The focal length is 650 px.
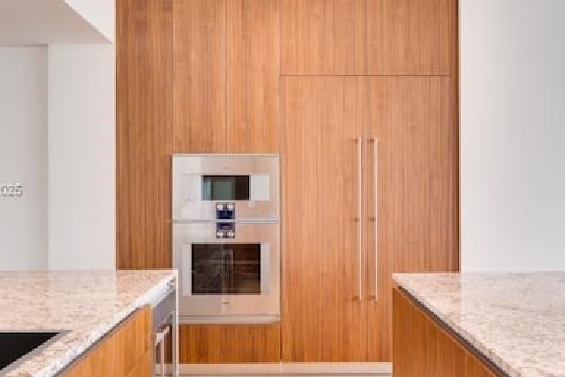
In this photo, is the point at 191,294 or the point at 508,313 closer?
the point at 508,313

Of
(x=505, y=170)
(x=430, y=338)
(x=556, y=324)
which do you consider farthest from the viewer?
(x=505, y=170)

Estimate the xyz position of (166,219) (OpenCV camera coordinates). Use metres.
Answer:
(-0.75, 0.20, 4.19)

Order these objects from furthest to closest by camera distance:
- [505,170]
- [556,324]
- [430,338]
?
[505,170] > [430,338] > [556,324]

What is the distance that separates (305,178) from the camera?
4162 mm

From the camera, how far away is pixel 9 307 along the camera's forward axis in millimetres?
2021

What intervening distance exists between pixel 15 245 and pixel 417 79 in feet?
9.83

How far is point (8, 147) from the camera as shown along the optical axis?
15.0 ft

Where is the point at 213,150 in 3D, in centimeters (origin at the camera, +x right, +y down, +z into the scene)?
(-44, -25, 418)

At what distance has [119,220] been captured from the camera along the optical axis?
4187 millimetres

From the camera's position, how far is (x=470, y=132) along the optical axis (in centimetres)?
408

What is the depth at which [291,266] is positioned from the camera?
13.7 ft

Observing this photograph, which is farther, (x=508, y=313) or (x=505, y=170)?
(x=505, y=170)

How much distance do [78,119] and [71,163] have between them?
0.28 meters

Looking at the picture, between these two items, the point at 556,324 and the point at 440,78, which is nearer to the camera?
the point at 556,324

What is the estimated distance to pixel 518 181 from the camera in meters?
4.07

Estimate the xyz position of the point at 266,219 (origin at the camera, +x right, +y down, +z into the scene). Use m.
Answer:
(-0.10, 0.20, 4.18)

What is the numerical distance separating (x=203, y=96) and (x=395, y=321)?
6.77ft

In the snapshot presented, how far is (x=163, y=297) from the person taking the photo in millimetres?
2702

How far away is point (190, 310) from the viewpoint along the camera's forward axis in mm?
4197

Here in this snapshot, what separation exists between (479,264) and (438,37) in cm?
149

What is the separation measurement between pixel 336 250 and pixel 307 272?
0.78 ft

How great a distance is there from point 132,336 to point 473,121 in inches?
108
